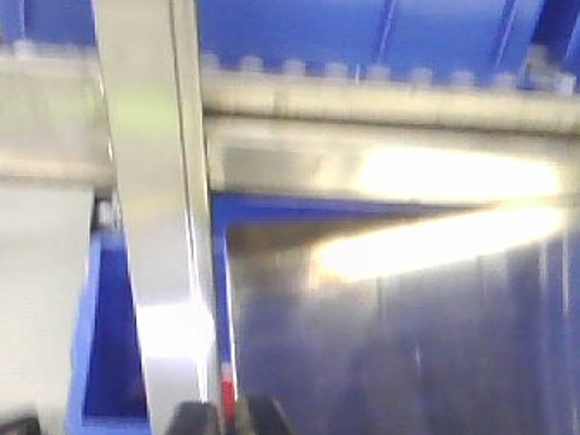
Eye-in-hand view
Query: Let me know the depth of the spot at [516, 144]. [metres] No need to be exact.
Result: 0.64 m
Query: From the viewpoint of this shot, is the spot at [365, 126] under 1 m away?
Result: Yep
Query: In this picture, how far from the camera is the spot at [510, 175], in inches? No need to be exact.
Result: 25 in
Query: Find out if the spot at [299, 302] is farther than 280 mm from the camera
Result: Yep
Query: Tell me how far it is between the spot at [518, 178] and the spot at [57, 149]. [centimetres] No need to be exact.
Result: 34 cm
